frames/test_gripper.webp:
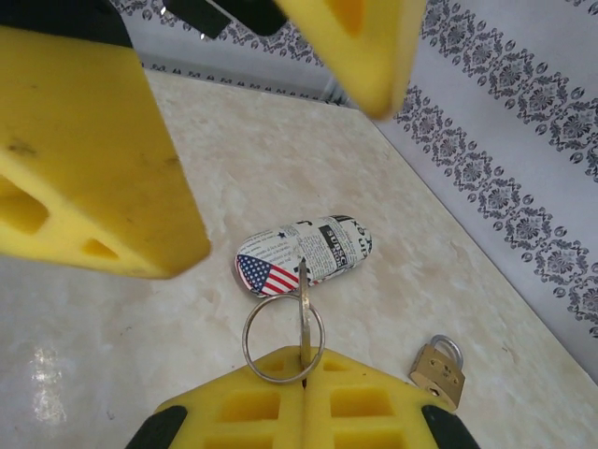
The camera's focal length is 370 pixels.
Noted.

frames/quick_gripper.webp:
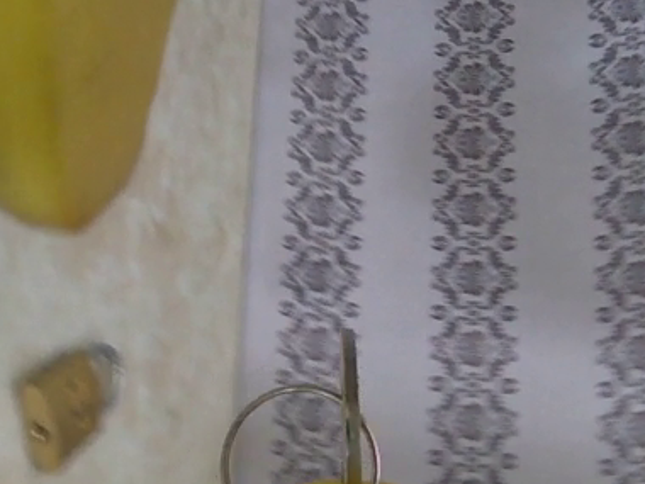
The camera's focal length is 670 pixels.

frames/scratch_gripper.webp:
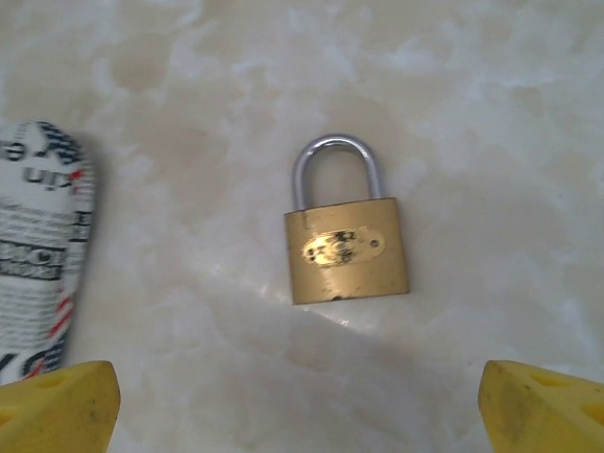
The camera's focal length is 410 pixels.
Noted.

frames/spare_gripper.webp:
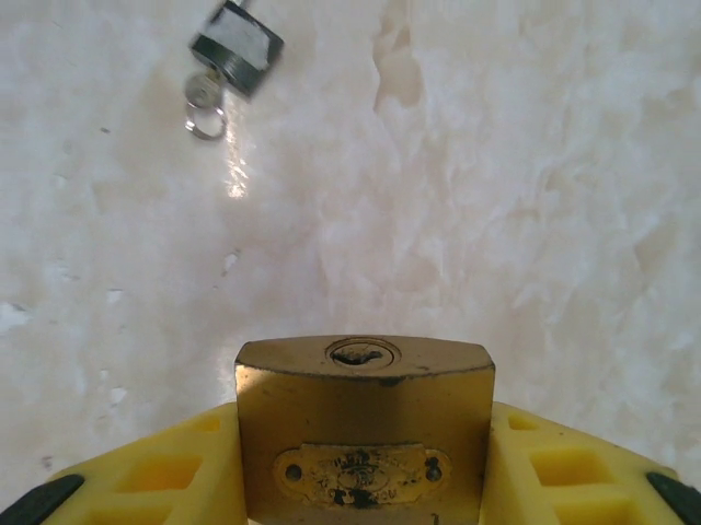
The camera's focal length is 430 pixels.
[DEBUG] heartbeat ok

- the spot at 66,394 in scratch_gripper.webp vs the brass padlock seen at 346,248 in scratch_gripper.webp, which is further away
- The brass padlock seen at 346,248 in scratch_gripper.webp
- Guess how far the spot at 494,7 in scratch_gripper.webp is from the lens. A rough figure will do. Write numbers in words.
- One hundred eighty-two millimetres
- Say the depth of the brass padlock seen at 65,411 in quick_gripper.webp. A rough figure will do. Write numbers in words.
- Three hundred nineteen millimetres
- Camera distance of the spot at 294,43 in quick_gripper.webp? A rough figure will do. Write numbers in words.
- Six hundred forty-two millimetres
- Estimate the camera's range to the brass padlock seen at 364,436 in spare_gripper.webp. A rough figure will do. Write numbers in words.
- Seventy-five millimetres
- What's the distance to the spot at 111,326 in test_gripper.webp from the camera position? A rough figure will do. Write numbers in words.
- Two hundred fifty-five millimetres
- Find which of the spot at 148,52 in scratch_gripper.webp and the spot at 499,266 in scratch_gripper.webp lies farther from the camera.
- The spot at 148,52 in scratch_gripper.webp
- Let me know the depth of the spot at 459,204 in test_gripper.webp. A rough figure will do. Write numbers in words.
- Five hundred ninety-six millimetres
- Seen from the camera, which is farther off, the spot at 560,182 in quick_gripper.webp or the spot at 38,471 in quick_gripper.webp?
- The spot at 560,182 in quick_gripper.webp
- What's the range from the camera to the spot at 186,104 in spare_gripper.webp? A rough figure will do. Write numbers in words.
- One hundred ninety-seven millimetres
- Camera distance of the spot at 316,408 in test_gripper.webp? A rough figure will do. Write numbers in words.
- Sixty-four millimetres
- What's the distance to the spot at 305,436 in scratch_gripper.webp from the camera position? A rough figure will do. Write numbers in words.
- One hundred seventy-five millimetres
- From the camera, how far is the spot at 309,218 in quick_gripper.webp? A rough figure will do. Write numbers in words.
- Six hundred four millimetres
